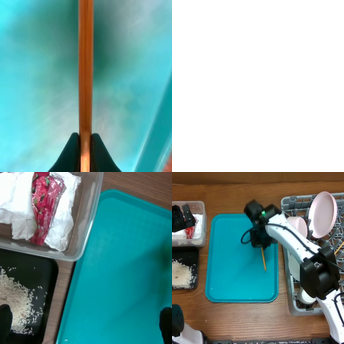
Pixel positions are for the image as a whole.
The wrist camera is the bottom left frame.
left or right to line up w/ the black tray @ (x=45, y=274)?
Left!

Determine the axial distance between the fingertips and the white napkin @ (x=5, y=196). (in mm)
Around 238 mm forward.

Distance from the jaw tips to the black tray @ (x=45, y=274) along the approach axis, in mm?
Something like 211 mm.

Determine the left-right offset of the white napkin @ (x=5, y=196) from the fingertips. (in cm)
Around 15.1 cm left.

